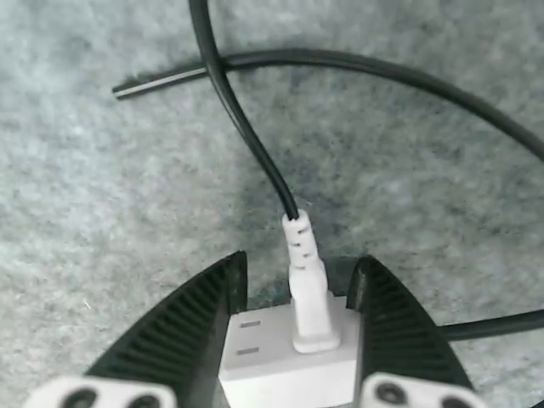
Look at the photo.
Question: Measured from the camera, is the point at column 142, row 351 farther than the plugged outlet at column 264, row 358?
Answer: Nope

Question: Measured from the camera, is the point at column 180, row 26 farther than the point at column 347, row 200?
Answer: Nope

Question: Measured from the camera, is the point at column 427, row 326 farther than the point at column 83, row 227?
Answer: Nope

Question: Give me the range from the camera to the point at column 462, row 129. Reply in plain English.
Answer: Close to 102 millimetres.

Question: From this vantage point, how far off is the point at column 64, row 76? Reply in plain English.
Answer: Somewhere near 100 millimetres.

